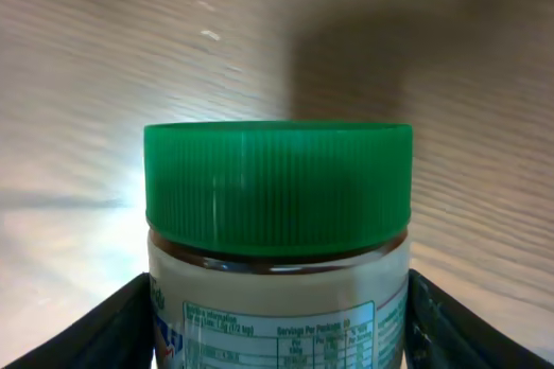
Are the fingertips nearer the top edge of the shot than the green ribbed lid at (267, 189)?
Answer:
no
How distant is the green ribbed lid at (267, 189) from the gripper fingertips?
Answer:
around 1.9 in
